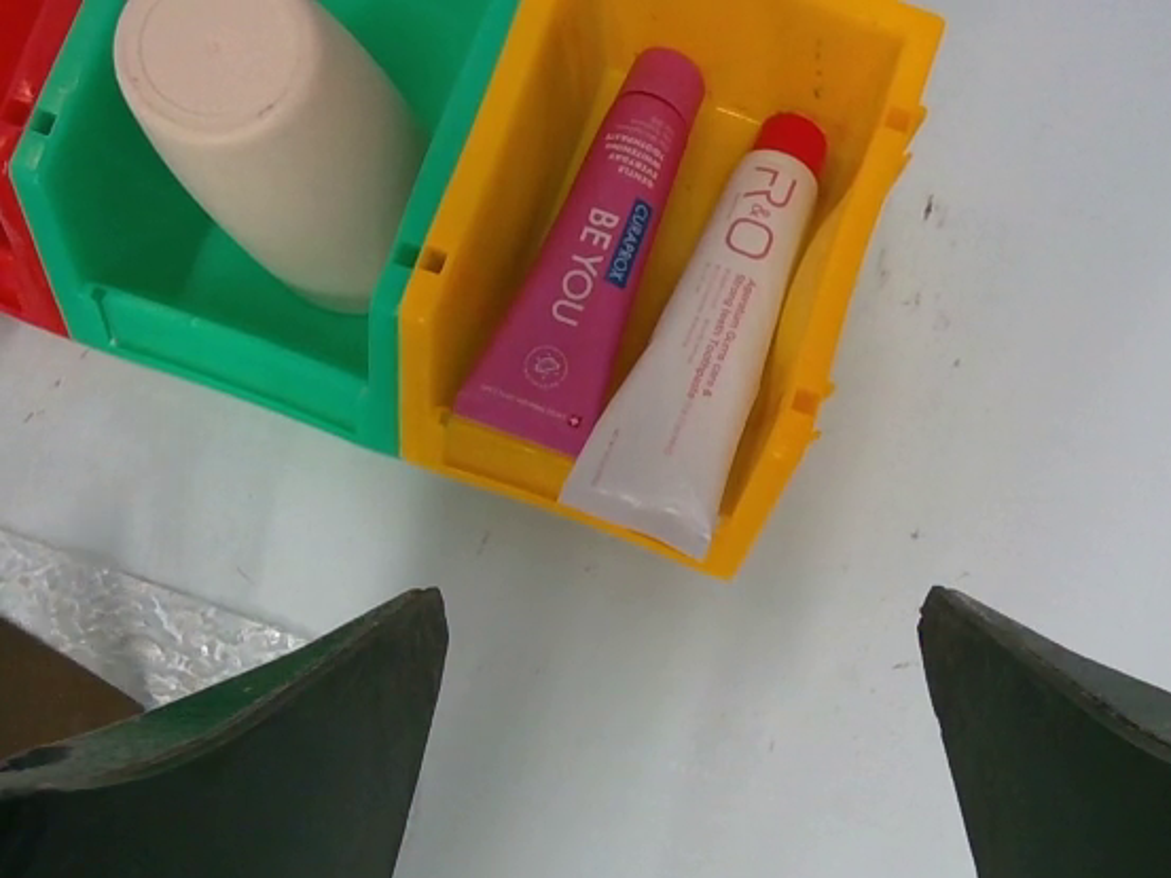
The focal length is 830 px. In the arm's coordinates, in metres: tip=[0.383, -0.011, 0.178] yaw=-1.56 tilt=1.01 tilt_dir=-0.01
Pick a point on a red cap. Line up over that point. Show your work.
Red cap: at (793, 136)
Spot straight below the gripper: (674, 611)
Offset right in the image ≈ 0.042 m
Offset up in the image ≈ 0.166 m
Image right, in the arm's axes = (cos(yaw), sin(yaw)) = (cos(-1.56), sin(-1.56)) = (0.011, -1.000)
Image up, in the arm's axes = (-sin(yaw), cos(yaw)) = (1.000, 0.011)
Move = offset right × image right + offset up × image up = 0.042 × (0.011, -1.000) + 0.166 × (1.000, 0.011) = (0.166, -0.040) m
Target = tip + move = (0.383, -0.011) + (0.166, -0.040) = (0.549, -0.051) m
Length of the move = √(0.166² + (-0.040)²) = 0.171 m
Lined up before moving (within 0.02 m)? 0.171 ≥ 0.02, so no
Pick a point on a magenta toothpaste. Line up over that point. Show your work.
Magenta toothpaste: at (538, 381)
Spot straight below the gripper: (674, 611)
Offset right in the image ≈ -0.044 m
Offset up in the image ≈ 0.073 m
Image right, in the arm's axes = (cos(yaw), sin(yaw)) = (cos(-1.56), sin(-1.56)) = (0.011, -1.000)
Image up, in the arm's axes = (-sin(yaw), cos(yaw)) = (1.000, 0.011)
Move = offset right × image right + offset up × image up = -0.044 × (0.011, -1.000) + 0.073 × (1.000, 0.011) = (0.073, 0.045) m
Target = tip + move = (0.383, -0.011) + (0.073, 0.045) = (0.456, 0.034) m
Length of the move = √(0.073² + 0.045²) = 0.086 m
Lined up before moving (within 0.02 m)? 0.086 ≥ 0.02, so no
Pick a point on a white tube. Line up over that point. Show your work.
White tube: at (651, 470)
Spot straight below the gripper: (674, 611)
Offset right in the image ≈ -0.008 m
Offset up in the image ≈ 0.043 m
Image right, in the arm's axes = (cos(yaw), sin(yaw)) = (cos(-1.56), sin(-1.56)) = (0.011, -1.000)
Image up, in the arm's axes = (-sin(yaw), cos(yaw)) = (1.000, 0.011)
Move = offset right × image right + offset up × image up = -0.008 × (0.011, -1.000) + 0.043 × (1.000, 0.011) = (0.043, 0.008) m
Target = tip + move = (0.383, -0.011) + (0.043, 0.008) = (0.426, -0.003) m
Length of the move = √(0.043² + 0.008²) = 0.044 m
Lined up before moving (within 0.02 m)? 0.044 ≥ 0.02, so no
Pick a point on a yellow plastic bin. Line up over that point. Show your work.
Yellow plastic bin: at (839, 62)
Spot straight below the gripper: (674, 611)
Offset right in the image ≈ 0.053 m
Offset up in the image ≈ 0.174 m
Image right, in the arm's axes = (cos(yaw), sin(yaw)) = (cos(-1.56), sin(-1.56)) = (0.011, -1.000)
Image up, in the arm's axes = (-sin(yaw), cos(yaw)) = (1.000, 0.011)
Move = offset right × image right + offset up × image up = 0.053 × (0.011, -1.000) + 0.174 × (1.000, 0.011) = (0.175, -0.051) m
Target = tip + move = (0.383, -0.011) + (0.175, -0.051) = (0.558, -0.062) m
Length of the move = √(0.175² + (-0.051)²) = 0.182 m
Lined up before moving (within 0.02 m)? 0.182 ≥ 0.02, so no
